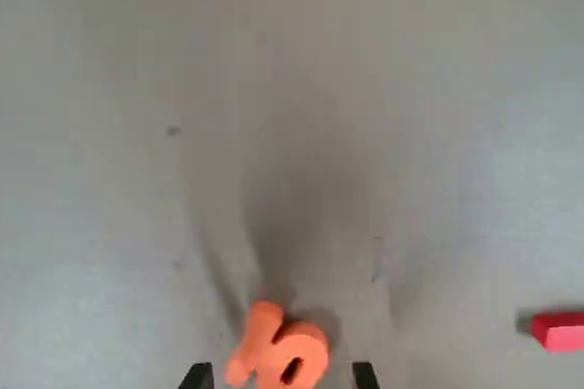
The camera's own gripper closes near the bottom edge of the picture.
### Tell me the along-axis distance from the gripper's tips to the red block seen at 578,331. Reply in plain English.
The approach-axis offset between the TCP and the red block seen at 578,331 is 18 mm.

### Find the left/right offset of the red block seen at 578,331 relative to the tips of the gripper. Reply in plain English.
Taken left-right from the claw, the red block seen at 578,331 is located 123 mm right.

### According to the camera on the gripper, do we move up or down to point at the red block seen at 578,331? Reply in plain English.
For the jaws to point directly at the red block seen at 578,331, the camera frame direction is up.

